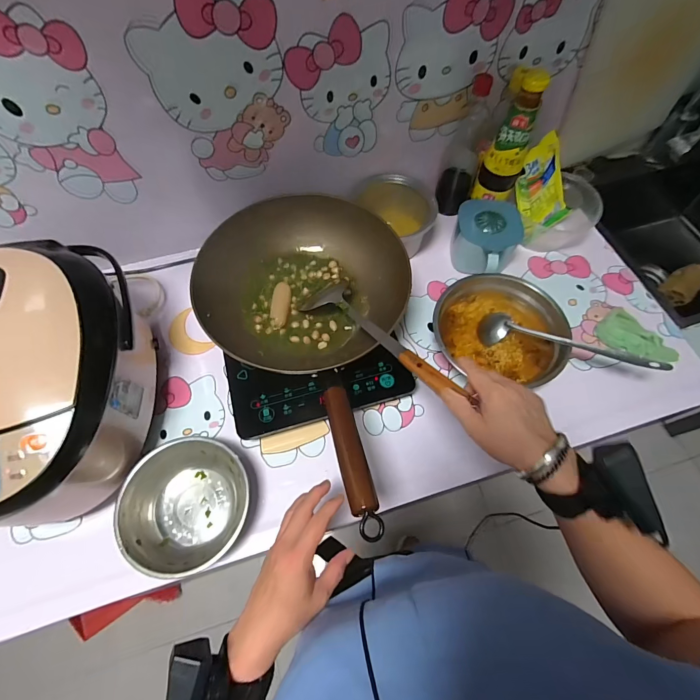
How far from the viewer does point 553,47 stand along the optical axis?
24.13 inches

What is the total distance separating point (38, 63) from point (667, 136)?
43.98 inches

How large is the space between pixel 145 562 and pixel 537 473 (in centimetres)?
47.8

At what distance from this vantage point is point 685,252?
1.018 m

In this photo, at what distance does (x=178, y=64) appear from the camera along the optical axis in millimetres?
488

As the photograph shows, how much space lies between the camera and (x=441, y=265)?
73.4 centimetres

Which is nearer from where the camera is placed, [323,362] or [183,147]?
[323,362]

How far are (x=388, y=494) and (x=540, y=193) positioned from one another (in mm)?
622

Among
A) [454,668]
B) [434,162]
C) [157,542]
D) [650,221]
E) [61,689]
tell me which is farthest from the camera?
[61,689]

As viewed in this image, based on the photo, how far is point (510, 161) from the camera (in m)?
0.621

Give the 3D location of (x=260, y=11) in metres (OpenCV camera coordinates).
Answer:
(-0.111, -0.419, 0.471)

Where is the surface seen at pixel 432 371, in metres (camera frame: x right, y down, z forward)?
(0.101, 0.028, 0.445)

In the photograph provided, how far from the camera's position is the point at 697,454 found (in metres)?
1.370

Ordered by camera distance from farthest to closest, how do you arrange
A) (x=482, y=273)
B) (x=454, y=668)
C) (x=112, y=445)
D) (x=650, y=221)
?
(x=650, y=221) → (x=482, y=273) → (x=112, y=445) → (x=454, y=668)

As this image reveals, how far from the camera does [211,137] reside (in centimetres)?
57.9

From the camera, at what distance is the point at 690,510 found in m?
1.413

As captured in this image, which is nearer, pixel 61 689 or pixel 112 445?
pixel 112 445

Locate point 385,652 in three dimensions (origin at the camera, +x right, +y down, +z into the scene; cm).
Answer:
(2.1, 18.6, 21.8)

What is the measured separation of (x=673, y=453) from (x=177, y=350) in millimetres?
1762

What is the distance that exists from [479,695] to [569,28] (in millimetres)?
845

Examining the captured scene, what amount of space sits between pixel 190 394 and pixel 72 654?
4.799 feet

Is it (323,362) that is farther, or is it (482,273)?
(482,273)

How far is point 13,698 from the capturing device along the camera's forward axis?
3.768ft
